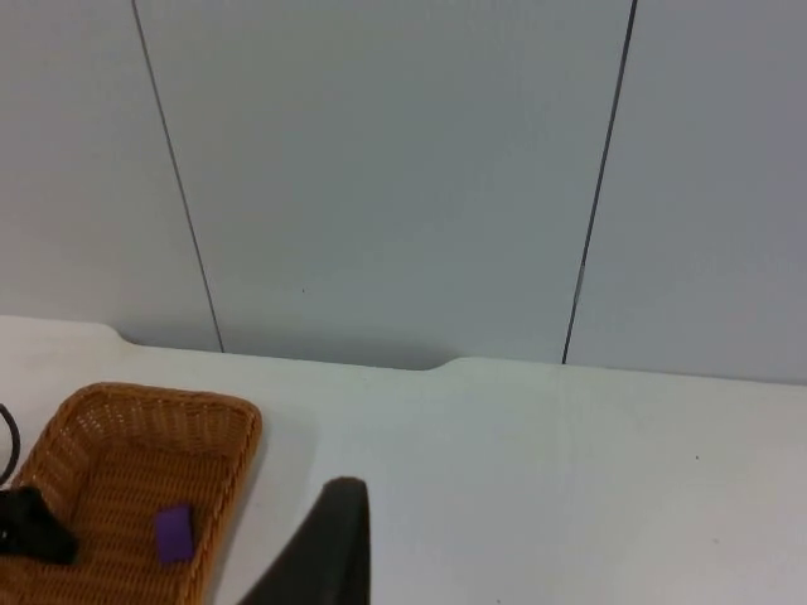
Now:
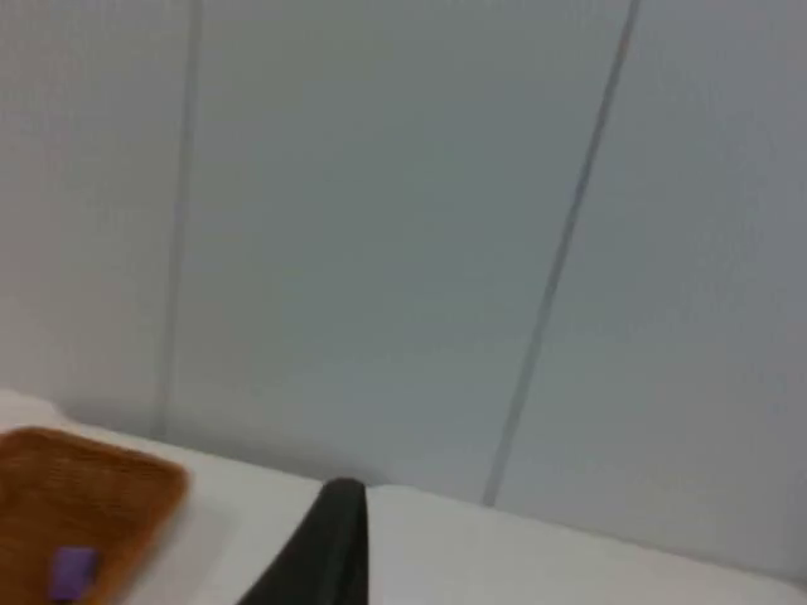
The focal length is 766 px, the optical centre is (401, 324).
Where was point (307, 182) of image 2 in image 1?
[307, 72]
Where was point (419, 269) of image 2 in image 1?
[457, 150]
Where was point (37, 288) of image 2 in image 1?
[53, 222]
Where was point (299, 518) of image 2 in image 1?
[377, 415]
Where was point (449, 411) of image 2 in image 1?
[514, 285]
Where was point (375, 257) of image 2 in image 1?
[404, 145]
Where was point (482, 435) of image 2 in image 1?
[553, 303]
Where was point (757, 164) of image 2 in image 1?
out of view
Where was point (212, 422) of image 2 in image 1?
[270, 322]
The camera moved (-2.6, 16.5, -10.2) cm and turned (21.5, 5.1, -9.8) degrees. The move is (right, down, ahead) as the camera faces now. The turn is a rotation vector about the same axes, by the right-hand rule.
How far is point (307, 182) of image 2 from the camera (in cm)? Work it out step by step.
Same point in image 1: (307, 72)
Lens distortion: small
With the camera's turn undone = (307, 72) rotated by (-21.5, -5.1, 9.8) degrees = (262, 348)
Disparity in y = 348 - 182 = 166 px
Pixels from centre = 348 - 324 = 24 px
Depth = (focal length · move down - pixels from centre · move ahead) / disparity = (766 · 16.5 - 24 · (-10.2)) / 166 = (12639 - (-244.8)) / 166 = 12883.8 / 166 = 77.6 cm
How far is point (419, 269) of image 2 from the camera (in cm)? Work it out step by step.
Same point in image 1: (457, 150)
Lens distortion: small
With the camera's turn undone = (457, 150) rotated by (-21.5, -5.1, 9.8) degrees = (392, 446)
Disparity in y = 446 - 269 = 177 px
Pixels from centre = 446 - 324 = 122 px
Depth = (focal length · move down - pixels from centre · move ahead) / disparity = (766 · 16.5 - 122 · (-10.2)) / 177 = (12639 - (-1244.4)) / 177 = 13883.4 / 177 = 78.4 cm
